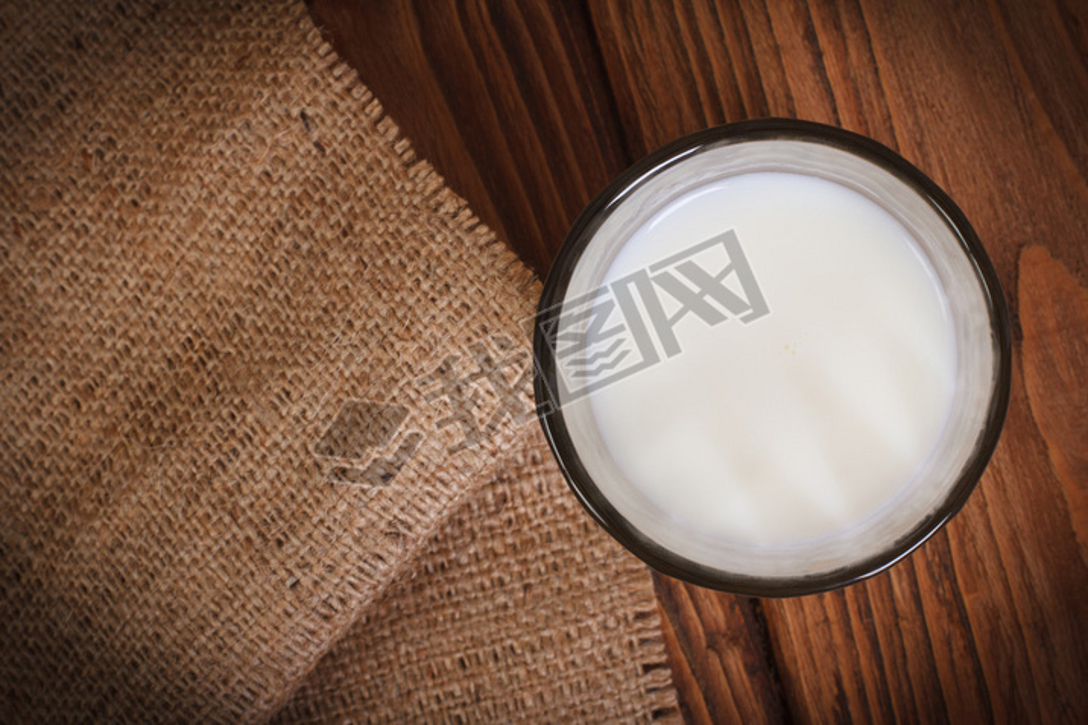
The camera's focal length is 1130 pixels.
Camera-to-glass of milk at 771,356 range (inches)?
7.1 in
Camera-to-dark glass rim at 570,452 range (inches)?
7.4 in
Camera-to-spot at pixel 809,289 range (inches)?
7.1 in
